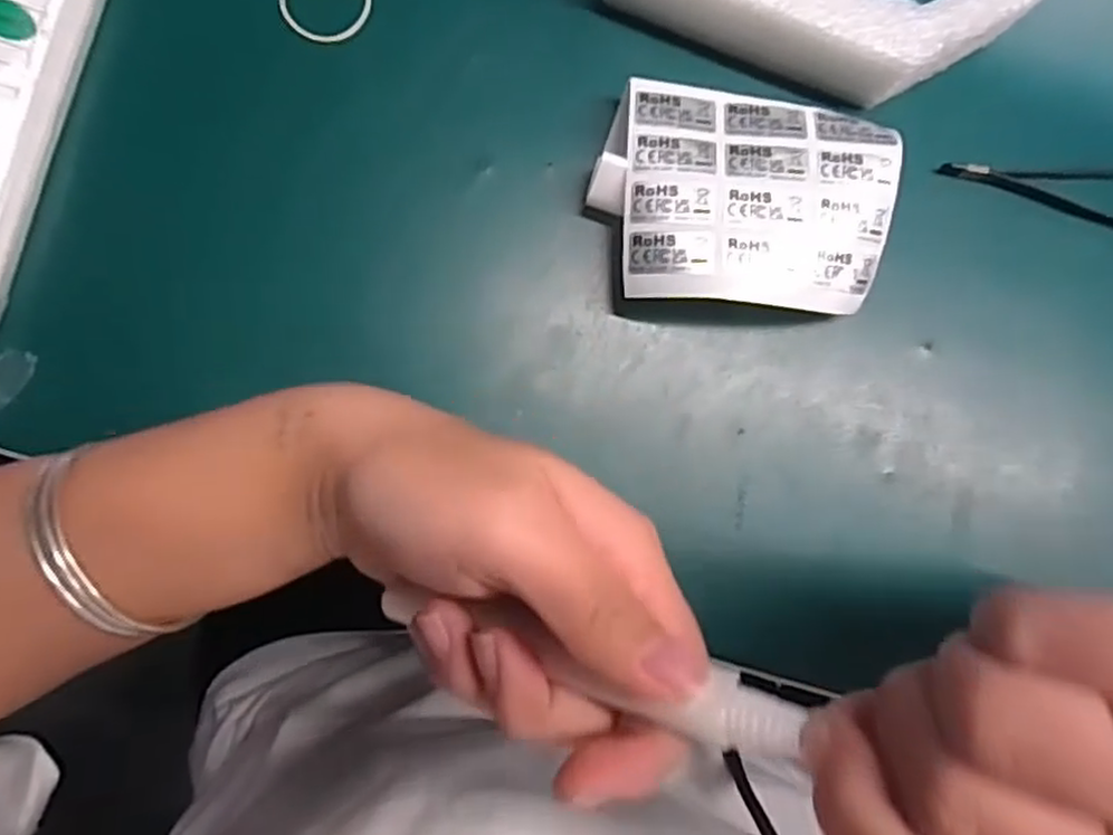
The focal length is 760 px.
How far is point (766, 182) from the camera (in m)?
0.281
